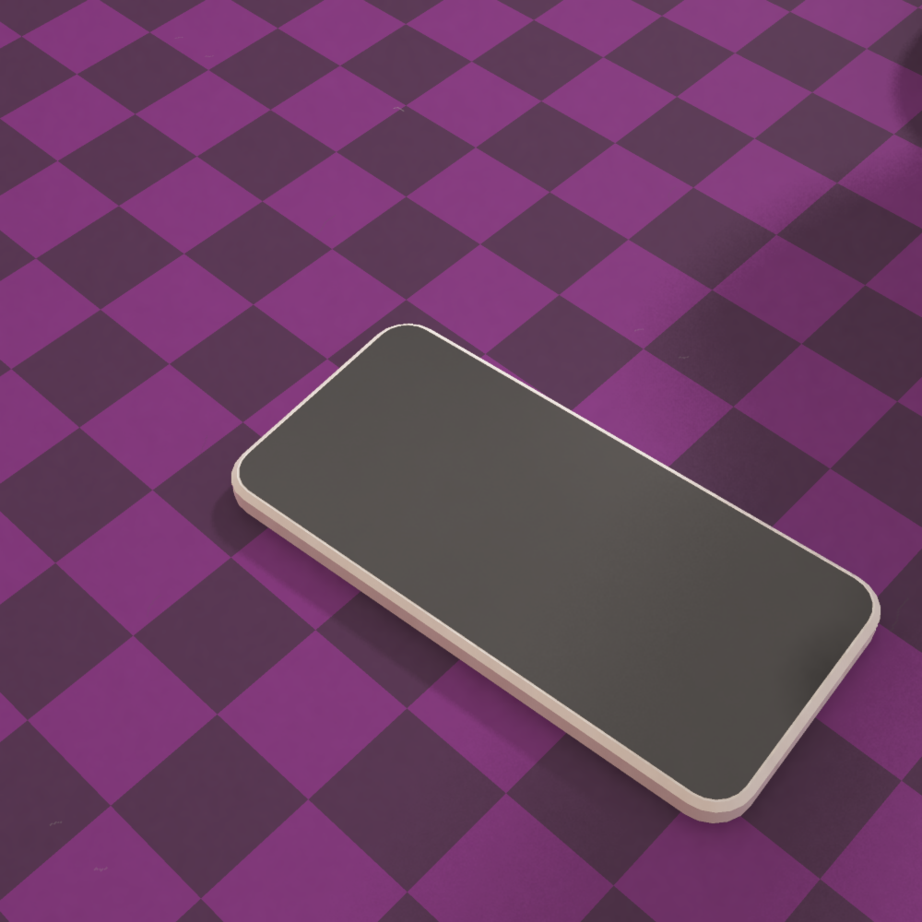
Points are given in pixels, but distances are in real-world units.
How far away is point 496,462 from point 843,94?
18.0 cm

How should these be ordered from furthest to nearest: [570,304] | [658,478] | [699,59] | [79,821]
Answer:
[699,59] → [570,304] → [658,478] → [79,821]

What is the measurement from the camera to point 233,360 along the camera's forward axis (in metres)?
0.38

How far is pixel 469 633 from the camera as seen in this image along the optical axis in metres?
0.32

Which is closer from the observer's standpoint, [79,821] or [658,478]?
[79,821]

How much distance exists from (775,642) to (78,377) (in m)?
0.19

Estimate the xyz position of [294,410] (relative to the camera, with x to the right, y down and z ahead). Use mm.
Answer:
(-41, -12, 356)

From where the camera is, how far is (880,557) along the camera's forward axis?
336mm

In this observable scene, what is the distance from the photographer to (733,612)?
318mm

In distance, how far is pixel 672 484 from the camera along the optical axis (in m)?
0.34

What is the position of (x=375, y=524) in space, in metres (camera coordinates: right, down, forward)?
(-0.020, 0.014, 0.335)

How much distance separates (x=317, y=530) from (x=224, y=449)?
4.1 cm

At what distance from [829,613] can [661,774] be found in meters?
0.06

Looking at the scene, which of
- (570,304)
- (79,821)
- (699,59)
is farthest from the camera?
(699,59)

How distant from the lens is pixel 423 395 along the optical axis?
35.8 cm

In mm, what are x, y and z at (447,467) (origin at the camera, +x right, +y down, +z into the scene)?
(-3, 2, 344)

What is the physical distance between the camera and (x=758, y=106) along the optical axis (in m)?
0.44

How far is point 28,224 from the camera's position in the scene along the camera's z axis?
41.2cm

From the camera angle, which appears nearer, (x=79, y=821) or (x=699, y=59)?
(x=79, y=821)

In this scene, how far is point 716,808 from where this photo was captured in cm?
29.1

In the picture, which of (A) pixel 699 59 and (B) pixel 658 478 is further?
(A) pixel 699 59

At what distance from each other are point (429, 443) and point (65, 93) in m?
0.18

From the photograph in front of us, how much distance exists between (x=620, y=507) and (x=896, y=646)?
6.8 centimetres
